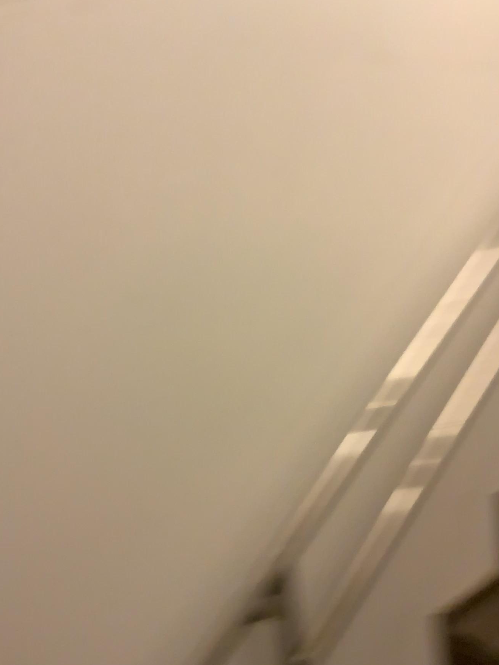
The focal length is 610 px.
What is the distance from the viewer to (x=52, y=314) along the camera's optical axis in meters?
0.82

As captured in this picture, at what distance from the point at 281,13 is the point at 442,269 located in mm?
596

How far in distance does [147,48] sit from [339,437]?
0.73 m

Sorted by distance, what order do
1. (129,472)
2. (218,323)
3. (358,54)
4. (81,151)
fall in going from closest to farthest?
(81,151), (129,472), (218,323), (358,54)

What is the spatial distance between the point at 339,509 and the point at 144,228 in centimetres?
63

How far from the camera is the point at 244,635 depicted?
3.36 ft

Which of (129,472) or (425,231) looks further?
(425,231)

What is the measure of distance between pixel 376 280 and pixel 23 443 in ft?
2.31

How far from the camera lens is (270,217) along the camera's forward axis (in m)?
1.03

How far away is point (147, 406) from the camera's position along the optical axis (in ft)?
2.96

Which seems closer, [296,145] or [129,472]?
[129,472]

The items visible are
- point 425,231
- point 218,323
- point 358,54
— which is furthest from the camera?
point 425,231

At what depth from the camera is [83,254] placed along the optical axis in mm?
844

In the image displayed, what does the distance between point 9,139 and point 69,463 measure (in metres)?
0.44

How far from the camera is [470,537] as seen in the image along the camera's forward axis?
138 cm

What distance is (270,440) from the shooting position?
3.41 ft

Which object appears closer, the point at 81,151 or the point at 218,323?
the point at 81,151

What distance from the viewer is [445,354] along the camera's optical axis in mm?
1294

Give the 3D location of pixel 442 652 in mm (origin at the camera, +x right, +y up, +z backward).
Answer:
(421, -700, -1328)

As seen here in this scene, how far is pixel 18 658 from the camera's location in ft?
2.65

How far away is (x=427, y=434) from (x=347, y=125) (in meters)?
0.64

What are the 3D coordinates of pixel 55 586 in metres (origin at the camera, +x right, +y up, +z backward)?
(-0.27, -0.35, -0.83)

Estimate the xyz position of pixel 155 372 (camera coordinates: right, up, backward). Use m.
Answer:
(-0.14, -0.06, -0.91)
